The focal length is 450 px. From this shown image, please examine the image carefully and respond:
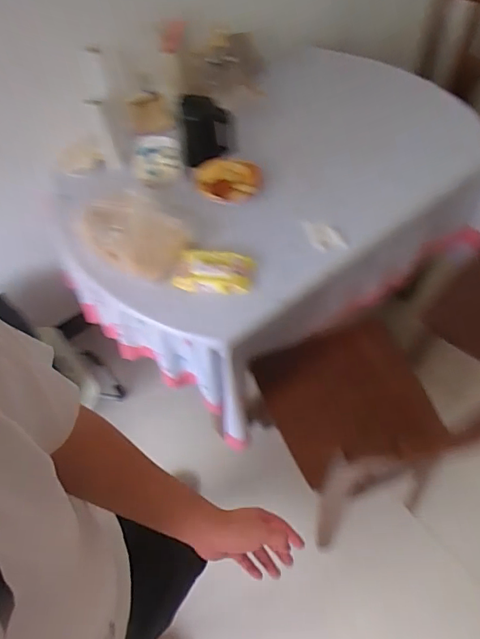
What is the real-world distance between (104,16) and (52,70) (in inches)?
7.76

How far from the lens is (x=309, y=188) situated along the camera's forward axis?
1.542 meters

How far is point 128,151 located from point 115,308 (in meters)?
0.434

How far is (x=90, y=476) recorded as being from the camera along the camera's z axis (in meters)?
0.542

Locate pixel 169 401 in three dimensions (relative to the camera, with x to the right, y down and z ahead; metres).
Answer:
(-0.256, 0.299, 1.644)

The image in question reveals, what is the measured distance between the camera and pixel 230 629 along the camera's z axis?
5.331 feet

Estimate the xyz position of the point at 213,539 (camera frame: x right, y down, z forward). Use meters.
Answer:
(-0.035, 0.283, 0.581)

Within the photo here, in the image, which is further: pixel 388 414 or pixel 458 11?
pixel 458 11

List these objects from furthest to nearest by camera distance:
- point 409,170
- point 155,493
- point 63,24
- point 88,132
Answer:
1. point 409,170
2. point 88,132
3. point 63,24
4. point 155,493

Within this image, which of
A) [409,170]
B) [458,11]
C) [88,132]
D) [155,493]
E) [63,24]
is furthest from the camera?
[458,11]

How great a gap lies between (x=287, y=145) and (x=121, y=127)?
0.524 metres

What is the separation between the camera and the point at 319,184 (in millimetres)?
1539

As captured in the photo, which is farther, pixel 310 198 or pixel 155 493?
pixel 310 198

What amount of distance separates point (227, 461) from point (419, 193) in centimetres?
116.1

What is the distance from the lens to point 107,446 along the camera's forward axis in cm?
54.8

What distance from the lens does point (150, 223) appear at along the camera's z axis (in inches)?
43.83

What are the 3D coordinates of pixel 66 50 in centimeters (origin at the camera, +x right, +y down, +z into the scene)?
(-38.8, -60.3, 101.2)

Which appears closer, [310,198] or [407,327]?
[310,198]

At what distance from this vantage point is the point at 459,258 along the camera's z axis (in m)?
1.604

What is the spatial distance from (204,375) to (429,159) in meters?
1.033

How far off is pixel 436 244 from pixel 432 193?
177 mm

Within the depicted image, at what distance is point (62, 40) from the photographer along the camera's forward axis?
0.989 meters

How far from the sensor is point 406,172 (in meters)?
1.527
